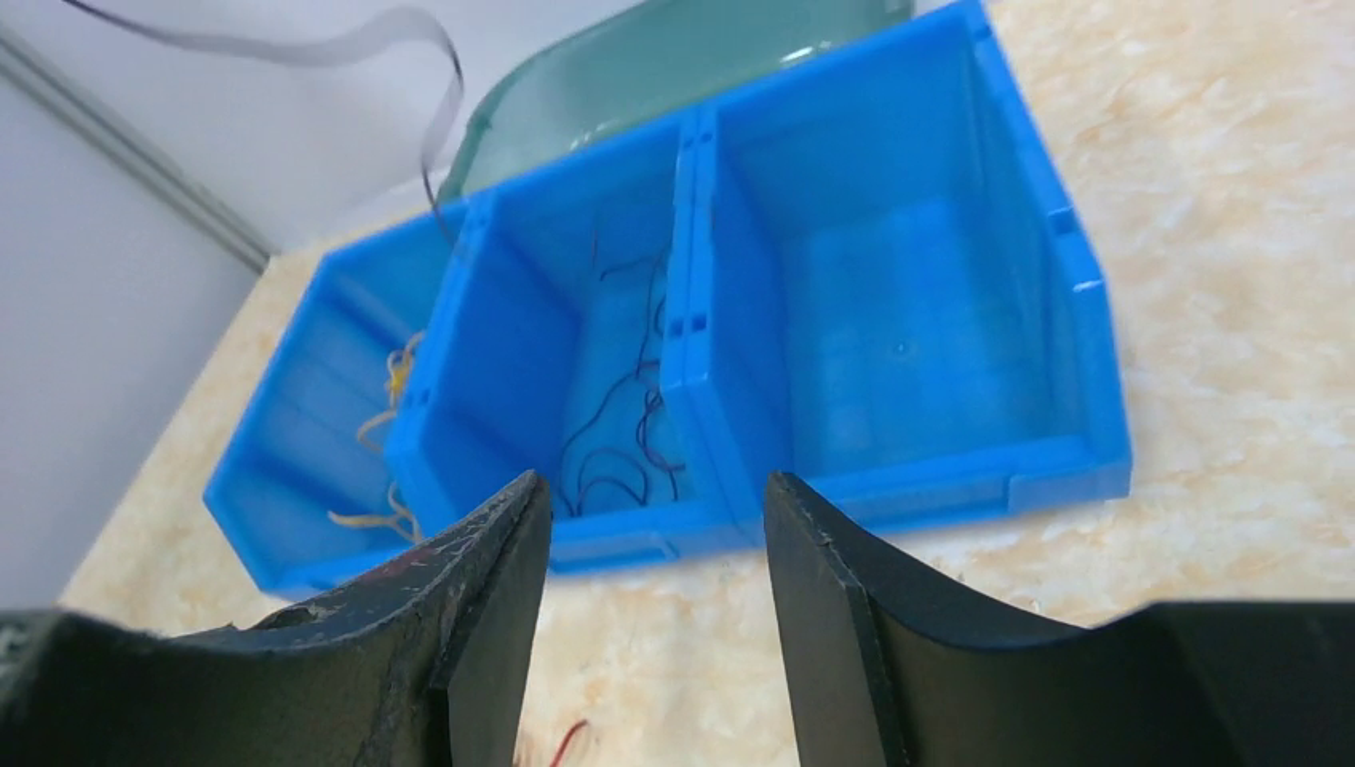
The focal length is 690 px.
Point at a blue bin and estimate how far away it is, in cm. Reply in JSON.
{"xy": [900, 371], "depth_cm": 36.9}
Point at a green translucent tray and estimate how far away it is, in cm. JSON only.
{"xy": [675, 48], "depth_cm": 60.3}
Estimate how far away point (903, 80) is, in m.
0.368
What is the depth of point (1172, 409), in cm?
29.9
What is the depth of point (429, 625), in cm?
7.4
